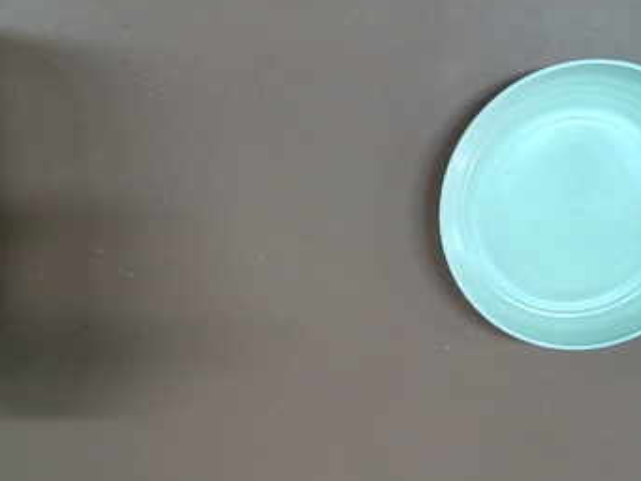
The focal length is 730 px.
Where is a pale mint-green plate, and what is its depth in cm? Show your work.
Location: (589, 186)
Edge pixels: (586, 61), (586, 348)
Span in pixels = 348 - 61 = 287 px
Actual span: about 19.9 cm
Depth = focal length * actual span / span in pixels = 730 * 19.9 / 287 = 50.6 cm
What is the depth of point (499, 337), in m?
0.533
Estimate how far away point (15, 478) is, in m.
0.559
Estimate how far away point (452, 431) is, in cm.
54.9
